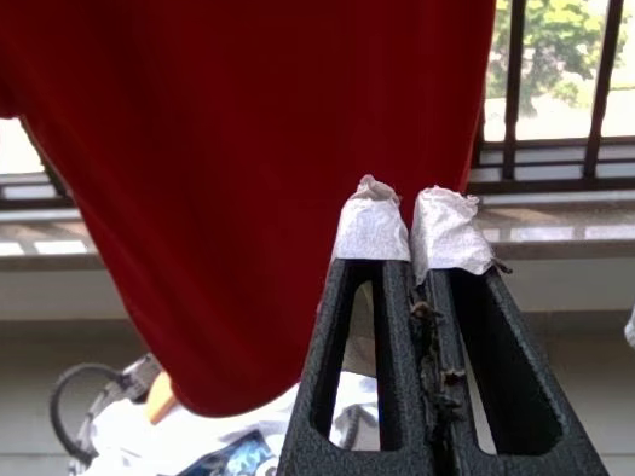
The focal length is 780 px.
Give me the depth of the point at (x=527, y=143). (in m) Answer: 1.30 meters
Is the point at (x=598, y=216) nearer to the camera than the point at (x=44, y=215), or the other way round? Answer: the point at (x=598, y=216)
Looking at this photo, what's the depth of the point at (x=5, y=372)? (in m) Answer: 1.67 meters
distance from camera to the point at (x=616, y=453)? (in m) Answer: 1.22 meters
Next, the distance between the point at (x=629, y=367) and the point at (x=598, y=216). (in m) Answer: 0.28 meters
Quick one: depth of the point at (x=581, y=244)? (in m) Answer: 1.23 meters
